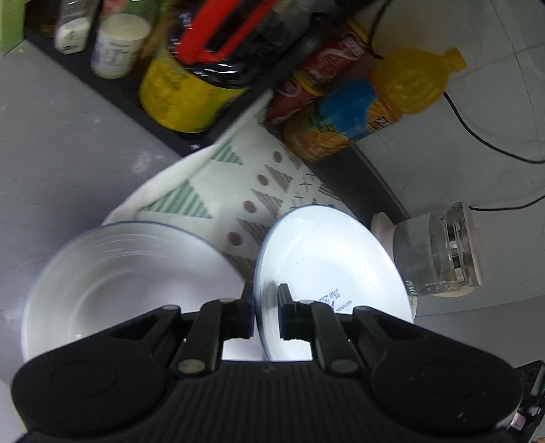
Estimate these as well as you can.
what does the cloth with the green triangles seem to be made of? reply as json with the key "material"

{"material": "fabric"}

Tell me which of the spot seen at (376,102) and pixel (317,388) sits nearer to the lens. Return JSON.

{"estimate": "pixel (317,388)"}

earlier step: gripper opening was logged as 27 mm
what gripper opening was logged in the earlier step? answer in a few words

27 mm

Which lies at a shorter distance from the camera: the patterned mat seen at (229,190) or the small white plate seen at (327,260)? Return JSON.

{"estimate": "small white plate"}

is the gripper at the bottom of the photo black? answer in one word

yes

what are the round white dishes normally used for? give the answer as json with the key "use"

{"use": "serving food"}

